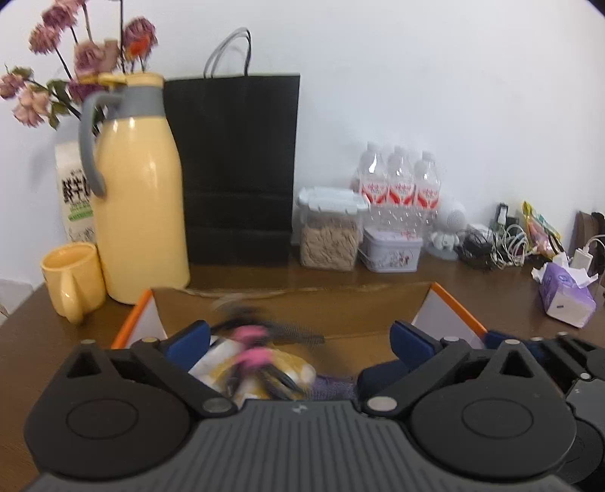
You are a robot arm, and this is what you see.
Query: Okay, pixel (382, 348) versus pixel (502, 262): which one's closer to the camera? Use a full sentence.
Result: Pixel (382, 348) and pixel (502, 262) differ in depth, and the closer of them is pixel (382, 348).
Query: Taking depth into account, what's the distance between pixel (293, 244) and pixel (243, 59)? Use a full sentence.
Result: The direct distance between pixel (293, 244) and pixel (243, 59) works out to 38.8 centimeters.
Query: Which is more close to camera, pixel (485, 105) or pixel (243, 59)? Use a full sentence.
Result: Of pixel (485, 105) and pixel (243, 59), the camera is closer to pixel (243, 59).
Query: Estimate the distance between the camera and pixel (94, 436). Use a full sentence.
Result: The distance between the camera and pixel (94, 436) comes out to 3.9 centimeters.
